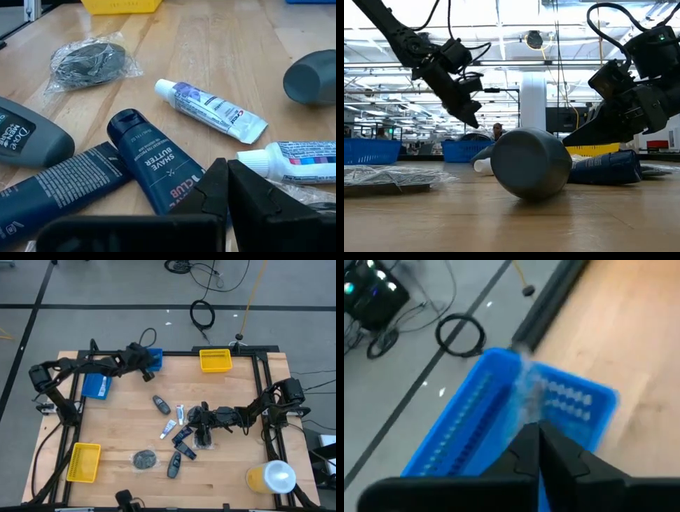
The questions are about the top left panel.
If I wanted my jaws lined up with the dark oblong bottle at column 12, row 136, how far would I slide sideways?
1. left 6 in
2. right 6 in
1
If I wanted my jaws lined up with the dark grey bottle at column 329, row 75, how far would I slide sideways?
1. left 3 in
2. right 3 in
2
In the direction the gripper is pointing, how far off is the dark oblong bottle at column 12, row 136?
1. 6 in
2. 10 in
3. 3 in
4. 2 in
4
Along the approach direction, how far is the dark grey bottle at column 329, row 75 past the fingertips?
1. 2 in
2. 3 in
2
